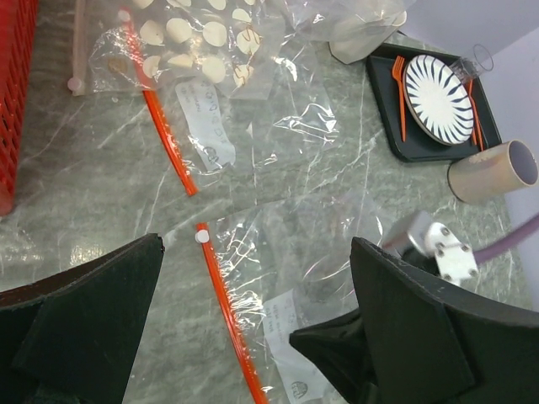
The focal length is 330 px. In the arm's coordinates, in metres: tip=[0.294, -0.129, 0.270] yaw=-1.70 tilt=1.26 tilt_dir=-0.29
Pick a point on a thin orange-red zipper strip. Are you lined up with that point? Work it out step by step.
Thin orange-red zipper strip: pixel (240, 347)
Going straight down, the gripper lands at: (159, 286)
Offset right in the image ≈ 0.099 m
Offset up in the image ≈ -0.065 m
Image right, in the arm's axes = (cos(yaw), sin(yaw)) = (cos(-1.70), sin(-1.70)) = (-0.129, -0.992)
Image up, in the arm's axes = (-sin(yaw), cos(yaw)) = (0.992, -0.129)
Move = offset right × image right + offset up × image up = 0.099 × (-0.129, -0.992) + (-0.065) × (0.992, -0.129) = (-0.077, -0.090) m
New position = tip + move = (0.294, -0.129) + (-0.077, -0.090) = (0.217, -0.219) m
Length of the move = √((-0.077)² + (-0.090)²) = 0.118 m
Lined up (within 0.02 m)? 0.118 ≥ 0.02, so no
